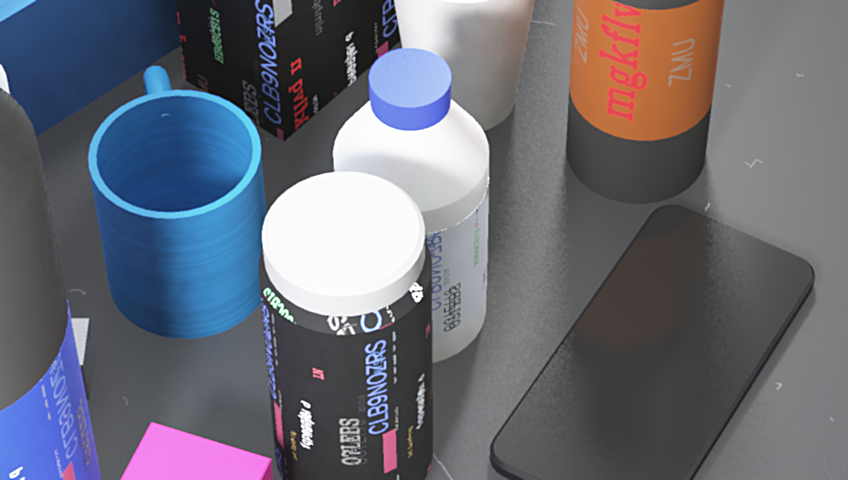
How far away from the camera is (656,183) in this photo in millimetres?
1036

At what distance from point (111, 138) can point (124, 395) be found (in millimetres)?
102

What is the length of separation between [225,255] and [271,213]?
0.113 m

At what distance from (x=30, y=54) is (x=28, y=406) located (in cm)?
27.6

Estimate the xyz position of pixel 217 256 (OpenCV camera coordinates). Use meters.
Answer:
(-0.081, 0.006, 0.967)

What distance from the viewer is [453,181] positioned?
3.018 feet

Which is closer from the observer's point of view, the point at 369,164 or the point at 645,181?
the point at 369,164

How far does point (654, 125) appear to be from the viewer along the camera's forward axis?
100.7 cm

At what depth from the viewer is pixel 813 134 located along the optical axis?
3.509 ft

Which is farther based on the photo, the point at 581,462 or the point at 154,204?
the point at 154,204

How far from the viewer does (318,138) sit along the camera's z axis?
3.511 ft

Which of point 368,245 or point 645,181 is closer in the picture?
point 368,245

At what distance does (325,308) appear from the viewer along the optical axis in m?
0.846

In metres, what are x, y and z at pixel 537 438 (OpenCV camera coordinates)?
(0.044, 0.077, 0.958)

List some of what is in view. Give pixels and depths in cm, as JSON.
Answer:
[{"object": "jar", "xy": [348, 330], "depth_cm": 85.2}]

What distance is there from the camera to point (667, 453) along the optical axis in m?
0.953

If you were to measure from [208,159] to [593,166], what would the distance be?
16.1cm

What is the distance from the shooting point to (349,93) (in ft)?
3.566
